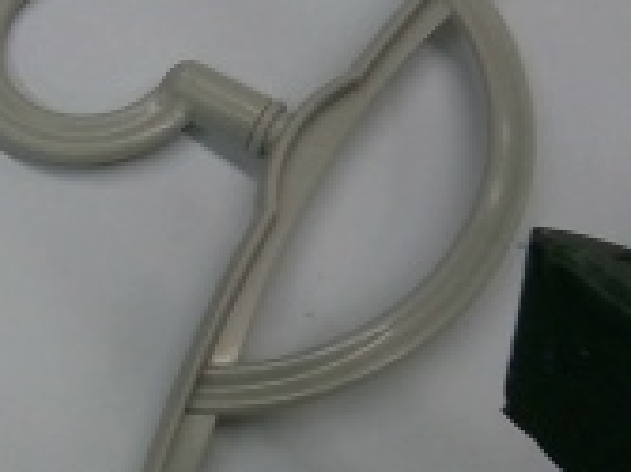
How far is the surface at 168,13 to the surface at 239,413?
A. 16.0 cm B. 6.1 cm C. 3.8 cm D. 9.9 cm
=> D.
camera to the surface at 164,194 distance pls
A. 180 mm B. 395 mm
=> A.
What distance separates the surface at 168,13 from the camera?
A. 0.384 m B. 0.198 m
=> B.
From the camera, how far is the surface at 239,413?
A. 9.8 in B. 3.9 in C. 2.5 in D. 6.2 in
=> D.
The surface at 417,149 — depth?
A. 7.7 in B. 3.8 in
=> A.
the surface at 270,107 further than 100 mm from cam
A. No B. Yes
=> B.
